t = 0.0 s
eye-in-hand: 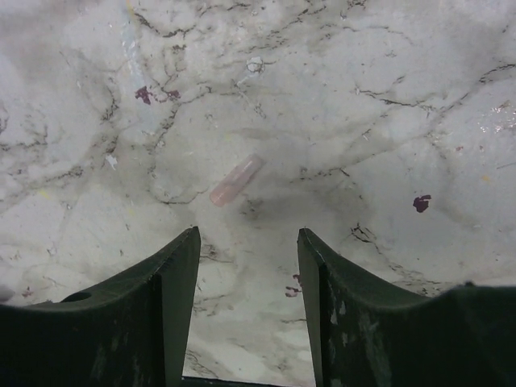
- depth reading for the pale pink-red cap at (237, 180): 0.17 m
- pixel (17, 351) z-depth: 0.04 m
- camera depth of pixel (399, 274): 0.17 m
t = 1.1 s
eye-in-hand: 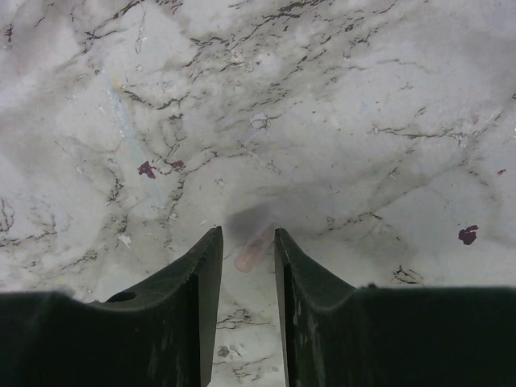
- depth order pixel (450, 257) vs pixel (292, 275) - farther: pixel (450, 257)
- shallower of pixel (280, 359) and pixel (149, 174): pixel (149, 174)
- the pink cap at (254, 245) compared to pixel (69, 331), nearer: pixel (69, 331)
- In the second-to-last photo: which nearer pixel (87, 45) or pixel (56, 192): pixel (87, 45)
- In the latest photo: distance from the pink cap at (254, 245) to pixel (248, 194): 0.03 m
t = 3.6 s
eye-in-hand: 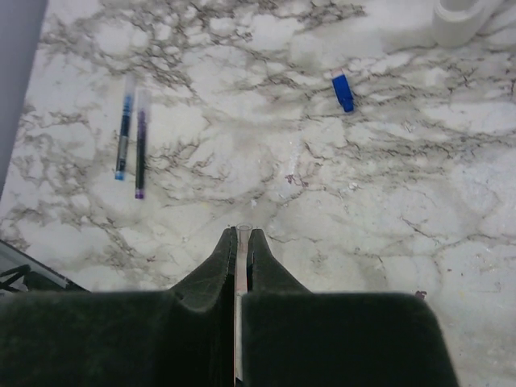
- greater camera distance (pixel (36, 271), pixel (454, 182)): pixel (36, 271)
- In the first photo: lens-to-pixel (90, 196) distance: 0.20 m
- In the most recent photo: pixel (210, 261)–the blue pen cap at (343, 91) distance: 0.24 m
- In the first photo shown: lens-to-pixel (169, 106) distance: 0.17 m
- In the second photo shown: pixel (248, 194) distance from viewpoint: 0.15 m
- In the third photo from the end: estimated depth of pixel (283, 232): 0.18 m
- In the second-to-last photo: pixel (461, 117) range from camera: 0.12 m
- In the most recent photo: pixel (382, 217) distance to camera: 0.27 m
